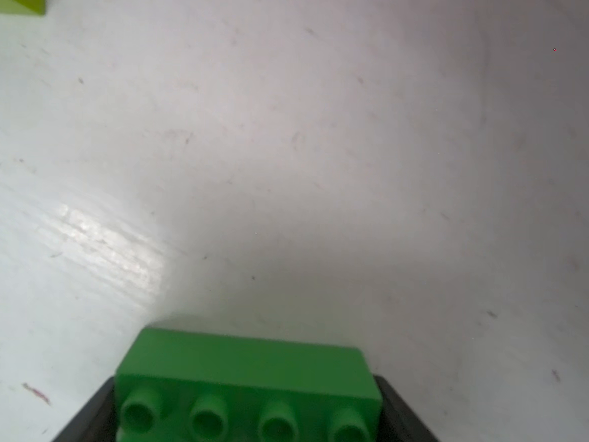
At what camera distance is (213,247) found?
3.73 inches

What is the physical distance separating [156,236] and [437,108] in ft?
0.267

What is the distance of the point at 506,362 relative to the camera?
0.363ft

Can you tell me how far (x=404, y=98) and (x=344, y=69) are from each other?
0.017 meters

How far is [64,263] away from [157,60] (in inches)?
2.38

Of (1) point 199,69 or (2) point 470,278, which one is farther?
(2) point 470,278

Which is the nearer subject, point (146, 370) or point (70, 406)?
point (146, 370)

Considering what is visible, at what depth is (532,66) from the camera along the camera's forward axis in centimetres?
9.3

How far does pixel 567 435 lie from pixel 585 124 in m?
0.084

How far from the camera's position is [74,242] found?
0.089 meters

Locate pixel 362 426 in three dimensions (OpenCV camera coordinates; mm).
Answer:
(14, 42, 80)

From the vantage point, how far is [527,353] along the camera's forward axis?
0.111 meters

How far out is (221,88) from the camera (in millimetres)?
85

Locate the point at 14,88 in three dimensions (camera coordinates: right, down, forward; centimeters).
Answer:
(-7.5, -3.3, 7.8)

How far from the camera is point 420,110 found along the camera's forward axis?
0.304 ft

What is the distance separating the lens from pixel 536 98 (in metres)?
0.095

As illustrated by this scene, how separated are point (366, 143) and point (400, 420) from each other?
0.062 metres

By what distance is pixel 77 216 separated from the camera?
8.8 centimetres

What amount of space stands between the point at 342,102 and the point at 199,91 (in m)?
0.037

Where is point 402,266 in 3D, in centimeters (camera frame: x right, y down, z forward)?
(2.9, 1.2, 10.2)

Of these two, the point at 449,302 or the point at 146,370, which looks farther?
the point at 449,302
